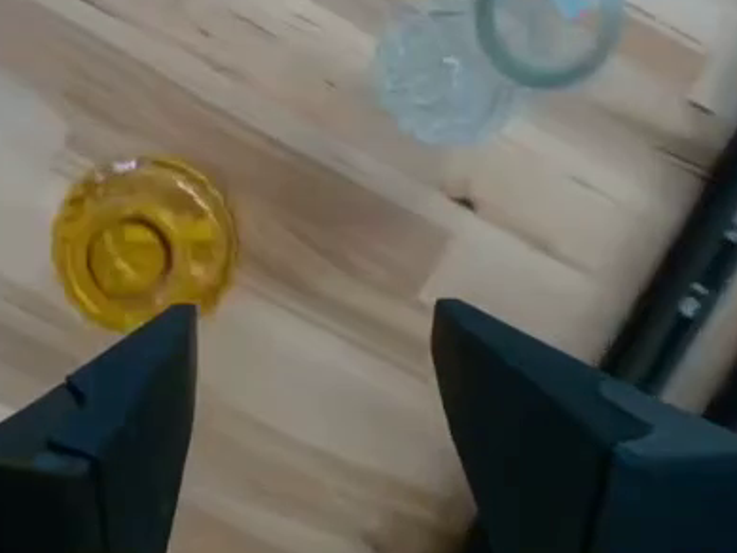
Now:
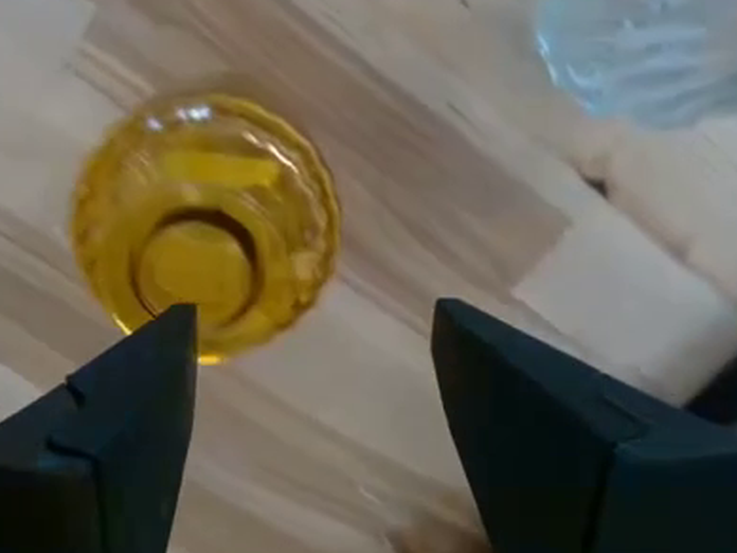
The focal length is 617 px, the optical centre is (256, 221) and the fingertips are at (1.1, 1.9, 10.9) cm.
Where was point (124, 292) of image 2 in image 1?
[84, 276]
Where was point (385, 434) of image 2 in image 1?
[345, 438]
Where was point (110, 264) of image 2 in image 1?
[75, 257]
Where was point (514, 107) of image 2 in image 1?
[383, 152]
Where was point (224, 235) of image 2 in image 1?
[147, 231]
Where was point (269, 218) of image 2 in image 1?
[177, 222]
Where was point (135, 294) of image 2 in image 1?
[91, 276]
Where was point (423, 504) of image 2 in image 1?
[392, 503]
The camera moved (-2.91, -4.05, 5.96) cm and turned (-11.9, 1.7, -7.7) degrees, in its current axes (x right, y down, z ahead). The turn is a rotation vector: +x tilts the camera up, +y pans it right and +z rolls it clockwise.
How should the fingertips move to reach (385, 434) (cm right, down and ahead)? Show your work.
Same point in image 1: (345, 438)
Lens distortion: small
With the camera's turn undone = (345, 438) rotated by (11.9, -1.7, 7.7) degrees = (302, 310)
Parallax in y = 310 - 434 = -124 px
Pixels from centre = 310 - 221 = 89 px
Depth = (focal length * move down - pixels from centre * move ahead) / parallax = (617 * (-4.05) - 89 * 5.96) / (-124) = (-2498.85 - 530.44) / (-124) = -3029.29 / (-124) = 24.4 cm
Right of the camera = (x - centre x) * depth / focal length = (385 - 256) * 24.4 / 617 = 5.1 cm
Down from the camera = (y - centre y) * depth / focal length = (434 - 221) * 24.4 / 617 = 8.4 cm
From the fingertips = (right, down, depth) - fingertips = (5.1, 8.4, 24.4) - (1.1, 1.9, 10.9) = (4.0, 6.5, 13.5) cm
Between the fingers? no
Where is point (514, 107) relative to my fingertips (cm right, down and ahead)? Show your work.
Same point in image 1: (383, 152)
Lens distortion: small
With the camera's turn undone = (383, 152) rotated by (11.9, -1.7, 7.7) degrees = (386, 36)
Parallax in x = 386 - 514 = -128 px
Pixels from centre = 386 - 256 = 130 px
Depth = (focal length * move right - pixels from centre * move ahead) / parallax = (617 * (-2.91) - 130 * 5.96) / (-128) = (-1795.47 - 774.8) / (-128) = -2570.27 / (-128) = 20.1 cm
Right of the camera = (x - centre x) * depth / focal length = (514 - 256) * 20.1 / 617 = 8.4 cm
Down from the camera = (y - centre y) * depth / focal length = (107 - 221) * 20.1 / 617 = -3.7 cm
From the fingertips = (right, down, depth) - fingertips = (8.4, -3.7, 20.1) - (1.1, 1.9, 10.9) = (7.3, -5.6, 9.2) cm
Between the fingers? no
